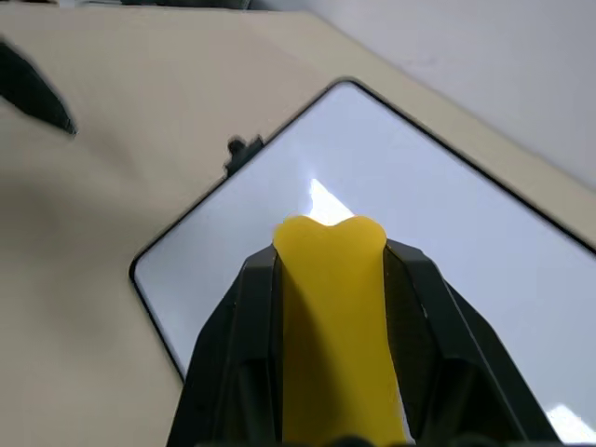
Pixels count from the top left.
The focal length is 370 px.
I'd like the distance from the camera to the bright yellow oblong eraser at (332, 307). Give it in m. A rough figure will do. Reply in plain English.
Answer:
It's roughly 0.09 m from the lens.
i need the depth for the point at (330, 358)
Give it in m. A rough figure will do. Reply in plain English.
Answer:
About 0.09 m.
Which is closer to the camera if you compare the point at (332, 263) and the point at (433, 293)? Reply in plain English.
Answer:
That's the point at (433, 293).
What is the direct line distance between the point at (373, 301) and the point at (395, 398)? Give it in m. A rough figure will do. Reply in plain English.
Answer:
My estimate is 0.02 m.
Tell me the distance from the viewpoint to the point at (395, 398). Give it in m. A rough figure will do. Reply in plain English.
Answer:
Somewhere near 0.08 m.
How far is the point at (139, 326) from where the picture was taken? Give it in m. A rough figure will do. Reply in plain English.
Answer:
0.22 m.
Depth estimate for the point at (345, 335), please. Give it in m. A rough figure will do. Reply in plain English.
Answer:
I'd estimate 0.09 m.
